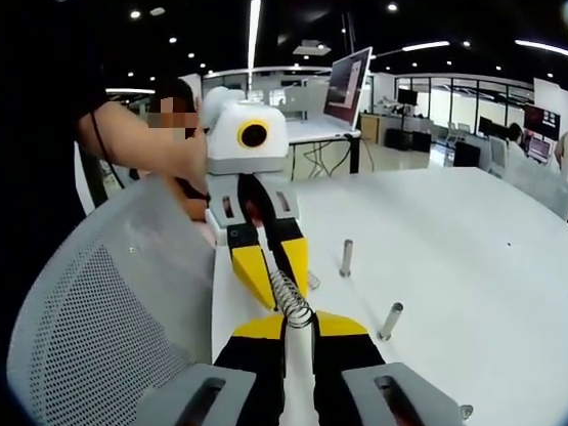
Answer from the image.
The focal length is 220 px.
[request] For my depth test, please say which of the spot at (160,205) and the spot at (341,65) is the farther object.
[reply] The spot at (341,65)
[request] So how far away from us is the spot at (423,145) in this picture? Report lengths in metres. Round it.
[reply] 4.2 meters
[request] Looking at this photo, what's the depth of the spot at (296,50)? Report lengths in metres. Round it.
[reply] 4.4 meters
[request] Could you figure out which of the spot at (258,70) and the spot at (468,130) is farther away?
[reply] The spot at (258,70)
[request] What depth would a depth sensor at the camera report for the spot at (211,180)? Report lengths in metres. Round it.
[reply] 0.2 meters
[request] Roughly how far is the spot at (423,145) from the spot at (258,70) in the actual scene? Report lengths in metres. Round it.
[reply] 4.7 meters
[request] So how far is the spot at (211,180) from the spot at (341,65)? Report lengths in metres. Round it.
[reply] 0.7 meters
